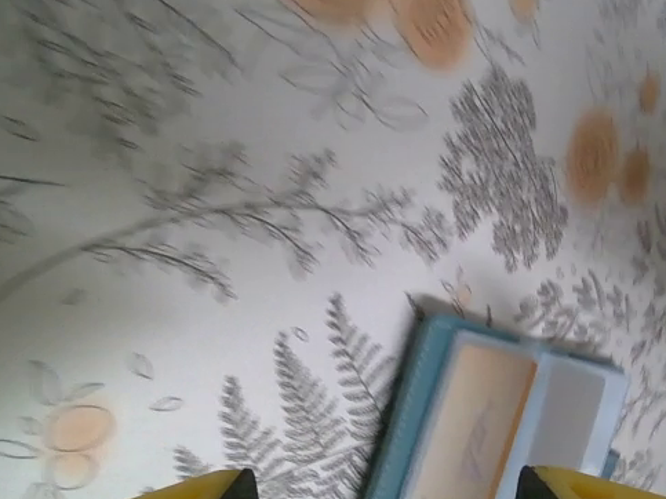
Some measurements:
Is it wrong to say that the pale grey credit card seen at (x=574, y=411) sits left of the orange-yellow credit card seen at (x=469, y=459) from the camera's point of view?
yes
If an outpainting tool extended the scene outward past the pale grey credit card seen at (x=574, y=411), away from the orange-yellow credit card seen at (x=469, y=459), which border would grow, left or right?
right
